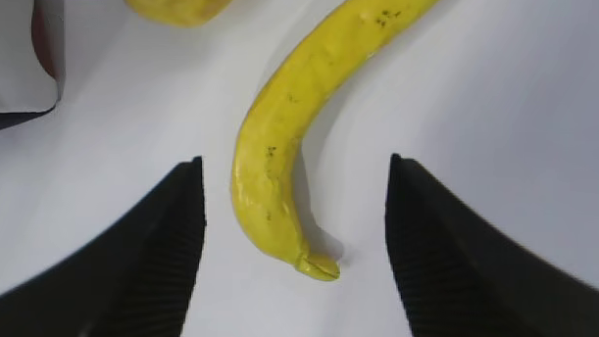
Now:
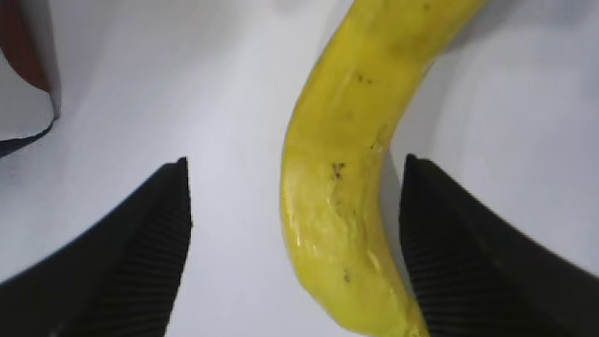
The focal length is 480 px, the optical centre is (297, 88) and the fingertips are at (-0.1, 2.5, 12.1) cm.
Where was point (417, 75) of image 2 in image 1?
[322, 100]
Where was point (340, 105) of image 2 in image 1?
[277, 113]
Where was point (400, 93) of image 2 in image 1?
[311, 109]
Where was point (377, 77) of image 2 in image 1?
[300, 99]
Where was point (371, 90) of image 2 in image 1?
[295, 106]
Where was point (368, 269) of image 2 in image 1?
[281, 213]
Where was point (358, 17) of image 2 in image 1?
[293, 63]
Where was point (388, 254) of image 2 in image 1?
[291, 207]
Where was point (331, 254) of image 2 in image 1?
[260, 202]
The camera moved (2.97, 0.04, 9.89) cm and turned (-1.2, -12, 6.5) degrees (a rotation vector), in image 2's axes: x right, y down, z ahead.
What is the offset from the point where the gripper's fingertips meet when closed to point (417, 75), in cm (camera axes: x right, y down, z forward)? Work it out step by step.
In image 1: (322, 100)
Lens distortion: small
With the camera's turn undone = (322, 100) rotated by (1.2, 12, -6.5) degrees = (426, 81)
Shift in x = 426 - 417 = 9 px, too small to triangulate
Estimated depth: about 14.3 cm
Right of the camera = (x - centre x) * depth / focal length = (417 - 297) * 14.3 / 480 = 3.6 cm
Down from the camera = (y - centre y) * depth / focal length = (75 - 88) * 14.3 / 480 = -0.4 cm
From the fingertips = (right, down, depth) - fingertips = (3.6, -0.4, 14.3) - (-0.1, 2.5, 12.1) = (3.7, -2.9, 2.2) cm
Between the fingers? no
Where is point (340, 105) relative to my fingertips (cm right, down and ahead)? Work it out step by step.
In image 1: (277, 113)
Lens distortion: small
With the camera's turn undone = (277, 113) rotated by (1.2, 12, -6.5) degrees = (381, 100)
Shift in x = 381 - 340 = 41 px
Pixels from centre = 381 - 297 = 84 px
Depth = (focal length * move right - pixels from centre * move ahead) / shift = (480 * 2.97 - 84 * 9.89) / 41 = (1425.6 - 830.76) / 41 = 594.84 / 41 = 14.5 cm
Right of the camera = (x - centre x) * depth / focal length = (340 - 297) * 14.5 / 480 = 1.3 cm
Down from the camera = (y - centre y) * depth / focal length = (105 - 88) * 14.5 / 480 = 0.5 cm
From the fingertips = (right, down, depth) - fingertips = (1.3, 0.5, 14.5) - (-0.1, 2.5, 12.1) = (1.4, -2.0, 2.4) cm
Between the fingers? no
